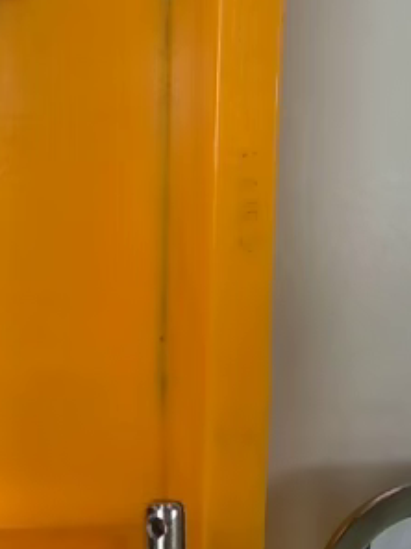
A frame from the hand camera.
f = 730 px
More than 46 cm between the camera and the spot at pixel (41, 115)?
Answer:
nope
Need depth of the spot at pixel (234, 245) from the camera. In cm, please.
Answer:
17 cm
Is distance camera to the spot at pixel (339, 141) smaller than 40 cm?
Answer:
yep
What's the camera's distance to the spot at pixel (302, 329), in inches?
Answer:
10 in
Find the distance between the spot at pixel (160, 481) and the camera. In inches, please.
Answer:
10 in
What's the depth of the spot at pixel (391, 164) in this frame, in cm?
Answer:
25 cm
